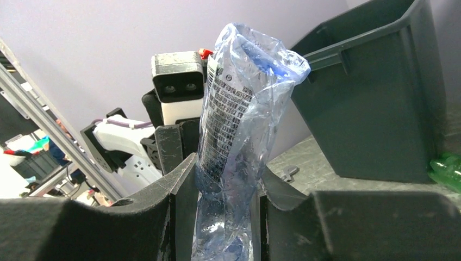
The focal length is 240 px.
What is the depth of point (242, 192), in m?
0.118
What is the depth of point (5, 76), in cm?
74.0
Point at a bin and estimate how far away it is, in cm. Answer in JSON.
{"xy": [368, 99], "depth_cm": 42.8}
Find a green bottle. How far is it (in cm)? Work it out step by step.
Position in the image: (446, 173)
Opposite edges: (444, 153), (444, 185)
Size in pixels = 185 - 153 = 32 px
Actual size ≈ 5.9 cm
Depth = focal length · actual size / size in pixels = 240 · 5.9 / 32 = 44.2 cm
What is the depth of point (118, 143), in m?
0.444
